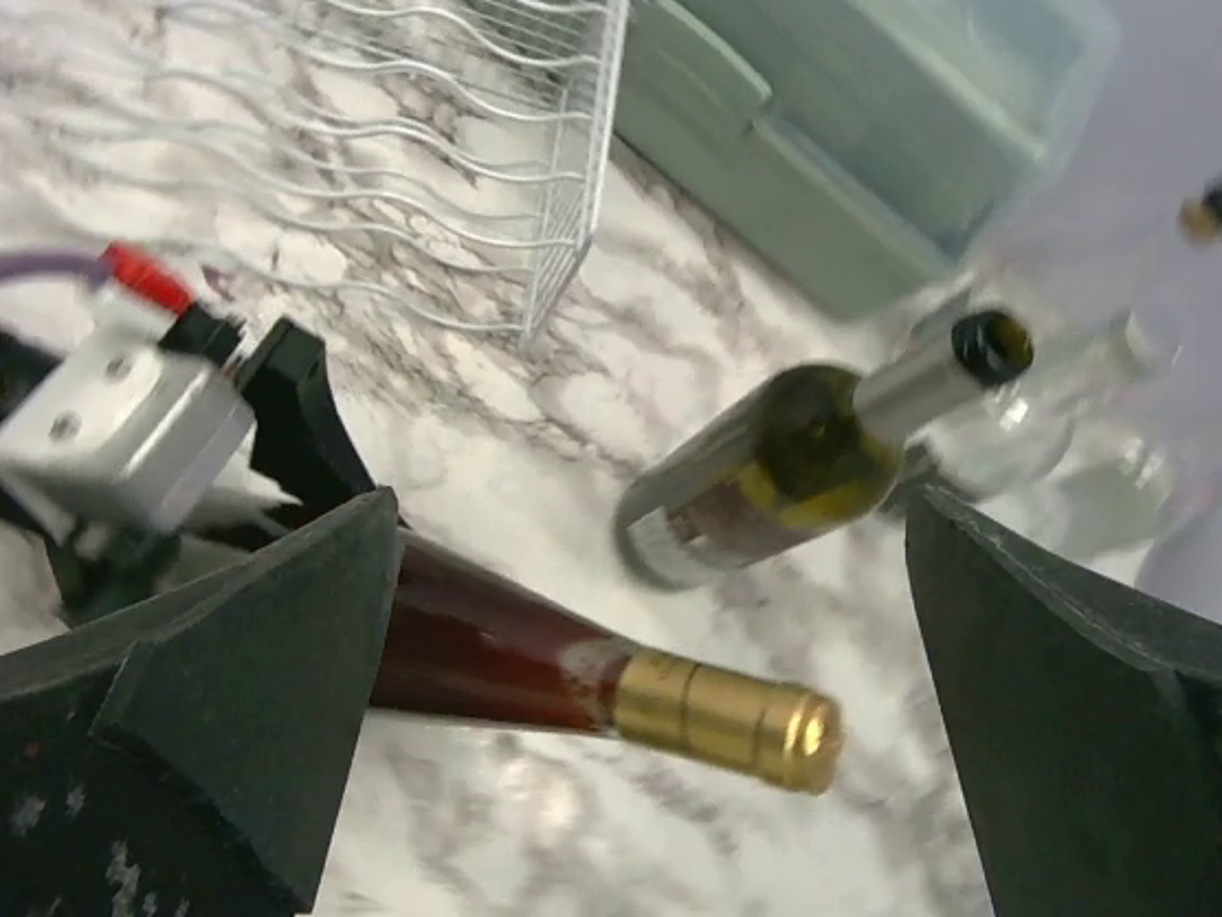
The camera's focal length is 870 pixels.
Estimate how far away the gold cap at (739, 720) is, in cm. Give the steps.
Physical size ≈ 6.7 cm
Edges: (617, 683), (838, 751)
Size in the image = √((838 - 617)² + (751 - 683)²) = 231 px
Depth = focal length · physical size / size in the image = 870 · 6.7 / 231 = 25.2 cm
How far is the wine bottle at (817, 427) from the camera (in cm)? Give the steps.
Physical size ≈ 6.9 cm
Edges: (790, 370), (859, 515)
Size in the image = √((859 - 790)² + (515 - 370)²) = 161 px
Depth = focal length · physical size / size in the image = 870 · 6.9 / 161 = 37.3 cm
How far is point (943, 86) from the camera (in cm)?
49.1
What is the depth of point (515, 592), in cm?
29.8
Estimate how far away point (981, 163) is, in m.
0.514
